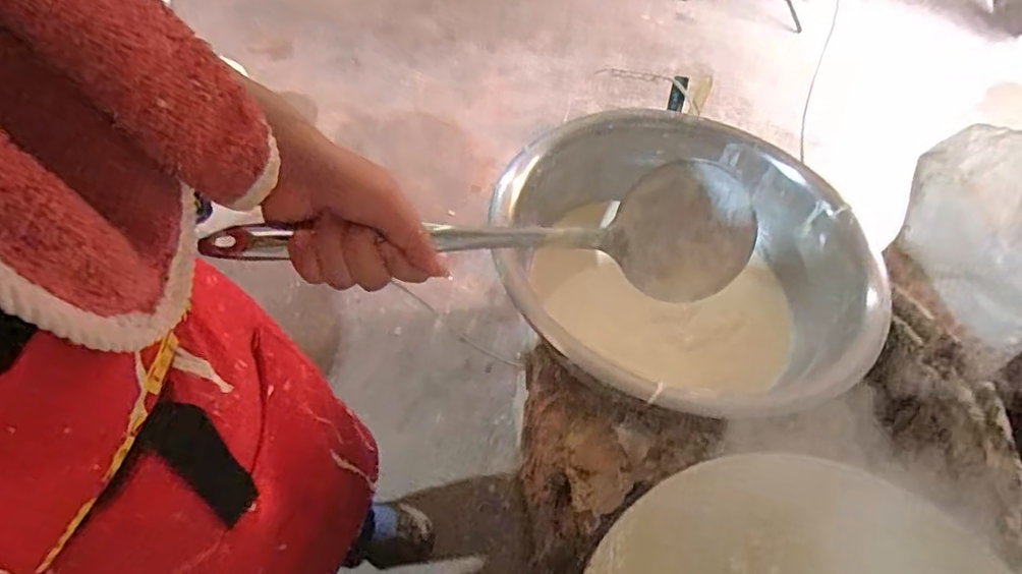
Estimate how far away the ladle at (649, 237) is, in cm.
40.1
